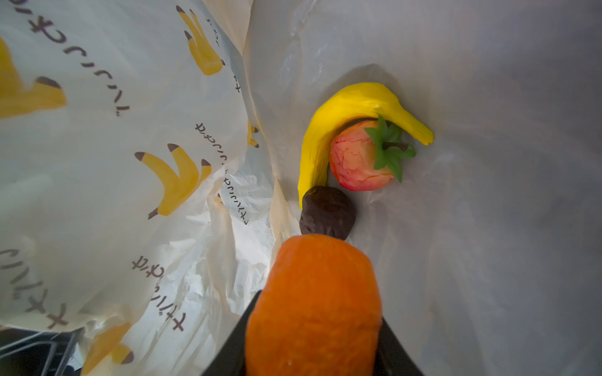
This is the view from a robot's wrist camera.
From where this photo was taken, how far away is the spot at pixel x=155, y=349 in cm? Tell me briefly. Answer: About 15.7cm.
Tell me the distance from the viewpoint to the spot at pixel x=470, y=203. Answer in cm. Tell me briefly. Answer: Depth: 14.8cm.
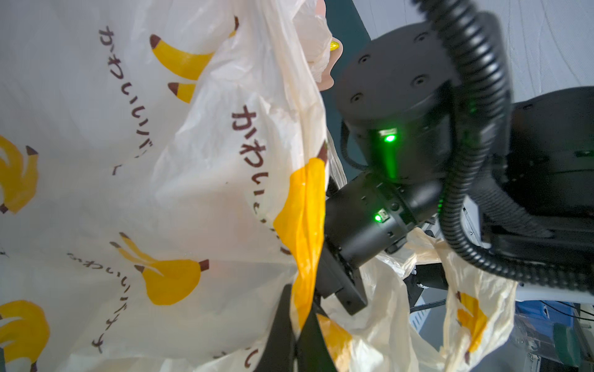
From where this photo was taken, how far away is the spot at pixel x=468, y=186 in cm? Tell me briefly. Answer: About 10.3cm.
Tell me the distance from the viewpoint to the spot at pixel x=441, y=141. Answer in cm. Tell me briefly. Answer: Depth: 10.2cm.
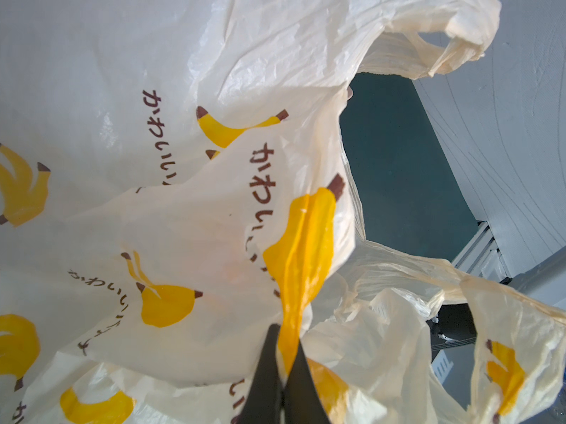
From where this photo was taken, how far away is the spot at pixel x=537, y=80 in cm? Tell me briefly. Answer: About 43.1cm.
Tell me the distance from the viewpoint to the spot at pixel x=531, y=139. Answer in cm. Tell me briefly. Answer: Depth: 46.7cm.
